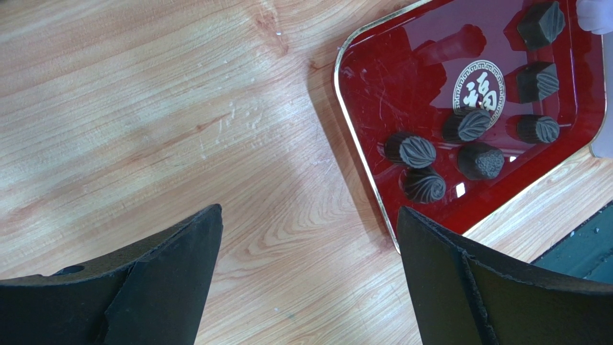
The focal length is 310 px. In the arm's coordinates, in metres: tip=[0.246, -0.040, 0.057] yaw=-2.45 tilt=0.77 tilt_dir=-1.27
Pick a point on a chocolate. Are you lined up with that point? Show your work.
Chocolate: at (409, 150)
Where the gripper would land if lowered straight down: (280, 191)
Offset right in the picture ≈ 0.084 m
Offset up in the picture ≈ 0.026 m
Picture right, in the arm's axes = (cos(yaw), sin(yaw)) = (cos(-2.45), sin(-2.45)) = (-0.770, -0.638)
Picture up, in the arm's axes = (-sin(yaw), cos(yaw)) = (0.638, -0.770)
Move = offset right × picture right + offset up × picture up = 0.084 × (-0.770, -0.638) + 0.026 × (0.638, -0.770) = (-0.048, -0.074) m
New position = tip + move = (0.246, -0.040) + (-0.048, -0.074) = (0.198, -0.114) m
Distance to move = √((-0.048)² + (-0.074)²) = 0.088 m
Lined up (within 0.02 m)? 0.088 ≥ 0.02, so no
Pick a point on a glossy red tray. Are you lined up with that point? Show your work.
Glossy red tray: at (446, 44)
Where the gripper would land if lowered straight down: (280, 191)
Offset right in the picture ≈ 0.120 m
Offset up in the picture ≈ 0.099 m
Picture right, in the arm's axes = (cos(yaw), sin(yaw)) = (cos(-2.45), sin(-2.45)) = (-0.770, -0.638)
Picture up, in the arm's axes = (-sin(yaw), cos(yaw)) = (0.638, -0.770)
Move = offset right × picture right + offset up × picture up = 0.120 × (-0.770, -0.638) + 0.099 × (0.638, -0.770) = (-0.029, -0.153) m
New position = tip + move = (0.246, -0.040) + (-0.029, -0.153) = (0.217, -0.193) m
Distance to move = √((-0.029)² + (-0.153)²) = 0.156 m
Lined up (within 0.02 m)? 0.156 ≥ 0.02, so no
